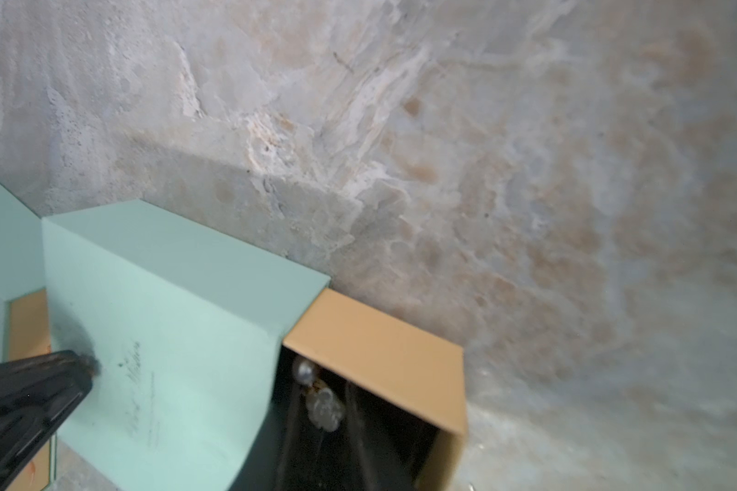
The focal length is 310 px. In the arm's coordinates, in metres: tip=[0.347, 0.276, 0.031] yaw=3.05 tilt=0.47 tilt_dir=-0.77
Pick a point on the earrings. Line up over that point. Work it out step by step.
Earrings: at (323, 405)
Spot straight below the gripper: (327, 391)
Offset right in the image ≈ 0.001 m
Offset up in the image ≈ 0.001 m
Image right, in the arm's axes = (cos(yaw), sin(yaw)) = (cos(3.05), sin(3.05)) = (-0.996, 0.091)
Image up, in the arm's axes = (-sin(yaw), cos(yaw)) = (-0.091, -0.996)
Move = offset right × image right + offset up × image up = 0.001 × (-0.996, 0.091) + 0.001 × (-0.091, -0.996) = (-0.001, -0.001) m
New position = tip + move = (0.347, 0.276) + (-0.001, -0.001) = (0.346, 0.275) m
Length of the move = √((-0.001)² + (-0.001)²) = 0.001 m
Lined up already (within 0.02 m)? 0.001 < 0.02, so yes
